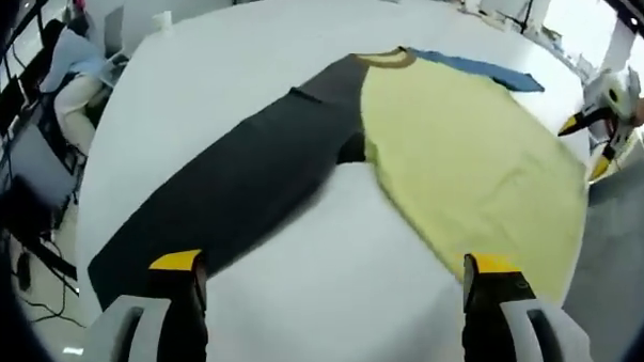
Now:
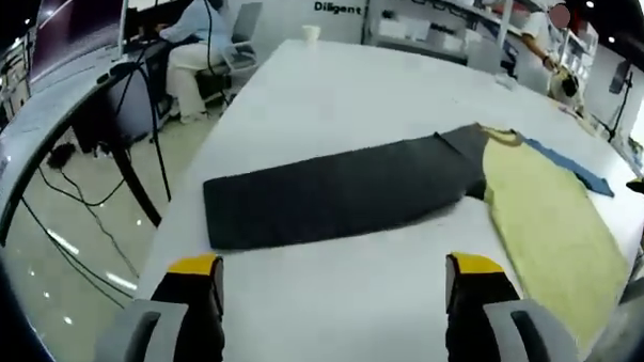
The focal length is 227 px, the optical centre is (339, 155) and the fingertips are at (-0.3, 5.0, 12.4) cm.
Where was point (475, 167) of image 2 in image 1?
[350, 114]
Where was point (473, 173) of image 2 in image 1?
[346, 126]
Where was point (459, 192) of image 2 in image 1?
[328, 163]
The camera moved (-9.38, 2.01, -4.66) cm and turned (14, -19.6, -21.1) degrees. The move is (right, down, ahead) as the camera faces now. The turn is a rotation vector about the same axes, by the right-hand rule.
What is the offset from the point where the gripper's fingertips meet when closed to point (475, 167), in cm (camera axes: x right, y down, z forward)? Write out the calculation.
Same point in image 1: (350, 114)
Lens distortion: too large to triangulate
Depth by eye ≈ 27.2 cm
Right of the camera ≈ 18.7 cm
Down from the camera ≈ 1.6 cm
Offset = (right, down, depth) − fingertips = (18.7, 1.6, 27.2) − (-0.3, 5.0, 12.4) = (19.0, -3.4, 14.8) cm
Would the fingertips close on that exact spot? no
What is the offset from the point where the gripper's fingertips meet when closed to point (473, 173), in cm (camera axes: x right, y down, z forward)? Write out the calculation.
Same point in image 1: (346, 126)
Lens distortion: too large to triangulate
Depth by eye ≈ 25.8 cm
Right of the camera ≈ 17.4 cm
Down from the camera ≈ 2.4 cm
Offset = (right, down, depth) − fingertips = (17.4, 2.4, 25.8) − (-0.3, 5.0, 12.4) = (17.7, -2.6, 13.4) cm
Would the fingertips close on that exact spot? no
